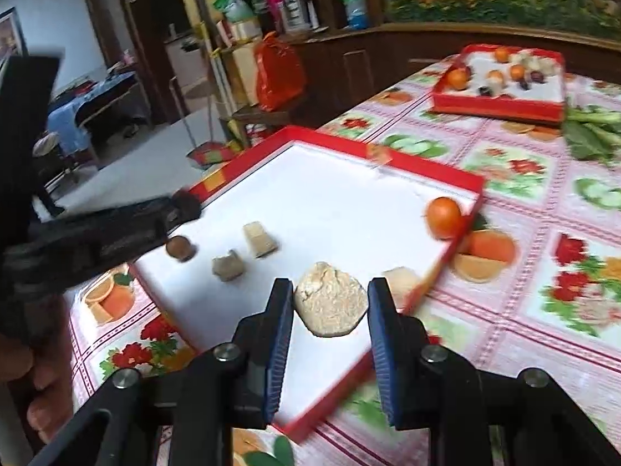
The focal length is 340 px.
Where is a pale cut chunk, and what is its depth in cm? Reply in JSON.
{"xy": [330, 299], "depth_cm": 12.1}
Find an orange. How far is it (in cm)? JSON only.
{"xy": [443, 216], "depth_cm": 25.6}
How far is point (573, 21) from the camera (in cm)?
88.4
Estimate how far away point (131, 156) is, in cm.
297.6
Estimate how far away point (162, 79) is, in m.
3.247
